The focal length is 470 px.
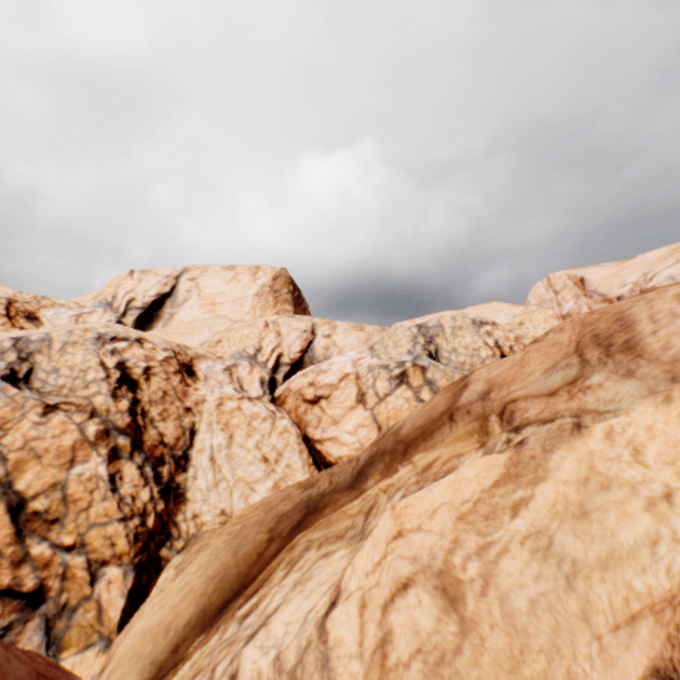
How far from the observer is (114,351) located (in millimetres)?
30481

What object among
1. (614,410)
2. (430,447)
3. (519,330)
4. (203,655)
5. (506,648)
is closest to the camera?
(506,648)

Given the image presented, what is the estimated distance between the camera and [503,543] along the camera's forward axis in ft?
13.2

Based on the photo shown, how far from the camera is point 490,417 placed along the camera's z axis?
781cm

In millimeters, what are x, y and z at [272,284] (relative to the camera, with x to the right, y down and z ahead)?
(-10027, -8527, 72037)

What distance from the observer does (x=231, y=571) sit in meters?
7.67

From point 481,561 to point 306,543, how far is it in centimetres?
435

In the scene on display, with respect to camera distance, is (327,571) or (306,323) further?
(306,323)

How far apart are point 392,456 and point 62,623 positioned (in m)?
24.7

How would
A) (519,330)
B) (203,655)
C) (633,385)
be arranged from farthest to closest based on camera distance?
(519,330)
(203,655)
(633,385)

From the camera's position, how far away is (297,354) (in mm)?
41507

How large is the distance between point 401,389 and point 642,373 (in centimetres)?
3122

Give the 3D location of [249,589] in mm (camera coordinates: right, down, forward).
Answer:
(-1297, 3602, 7155)

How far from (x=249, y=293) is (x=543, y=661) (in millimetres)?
69395

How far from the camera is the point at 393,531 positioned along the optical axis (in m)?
4.26

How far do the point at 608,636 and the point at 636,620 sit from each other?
0.27 meters

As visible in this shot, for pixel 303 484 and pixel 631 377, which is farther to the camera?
pixel 303 484

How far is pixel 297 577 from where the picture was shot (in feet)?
22.5

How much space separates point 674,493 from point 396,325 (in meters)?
38.7

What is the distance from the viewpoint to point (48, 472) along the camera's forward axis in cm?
2557

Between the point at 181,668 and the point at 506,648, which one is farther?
the point at 181,668

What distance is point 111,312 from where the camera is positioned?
237 feet

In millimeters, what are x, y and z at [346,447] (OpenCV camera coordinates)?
(589, 7837, 35369)
